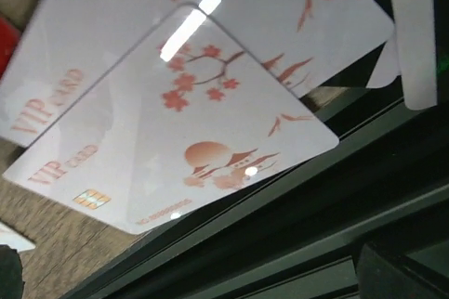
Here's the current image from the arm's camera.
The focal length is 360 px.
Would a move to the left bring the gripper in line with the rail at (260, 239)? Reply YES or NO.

NO.

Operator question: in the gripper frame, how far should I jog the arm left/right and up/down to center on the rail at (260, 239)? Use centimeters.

2.8 centimeters right, 2.7 centimeters down.

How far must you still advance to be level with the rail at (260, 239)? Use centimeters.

4.2 centimeters.

